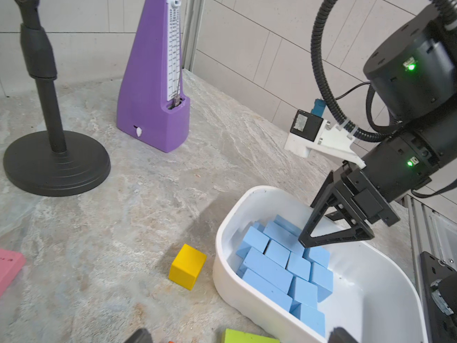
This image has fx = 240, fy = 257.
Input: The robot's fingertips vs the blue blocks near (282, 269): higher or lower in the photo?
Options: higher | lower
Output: lower
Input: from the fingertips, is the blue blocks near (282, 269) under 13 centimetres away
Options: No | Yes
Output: No
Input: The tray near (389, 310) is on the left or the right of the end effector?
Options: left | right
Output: right
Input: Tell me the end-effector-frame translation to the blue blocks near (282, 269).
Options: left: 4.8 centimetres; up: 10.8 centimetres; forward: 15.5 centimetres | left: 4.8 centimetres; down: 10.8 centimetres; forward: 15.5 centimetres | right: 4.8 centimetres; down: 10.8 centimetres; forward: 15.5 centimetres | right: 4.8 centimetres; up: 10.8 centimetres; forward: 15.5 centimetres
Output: right: 4.8 centimetres; down: 10.8 centimetres; forward: 15.5 centimetres
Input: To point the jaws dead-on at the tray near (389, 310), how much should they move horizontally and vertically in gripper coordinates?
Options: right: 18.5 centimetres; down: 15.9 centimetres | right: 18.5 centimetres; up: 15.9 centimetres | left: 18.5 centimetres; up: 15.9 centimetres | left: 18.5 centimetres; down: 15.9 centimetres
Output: right: 18.5 centimetres; down: 15.9 centimetres
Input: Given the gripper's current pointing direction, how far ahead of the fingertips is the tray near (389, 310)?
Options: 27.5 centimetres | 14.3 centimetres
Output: 14.3 centimetres
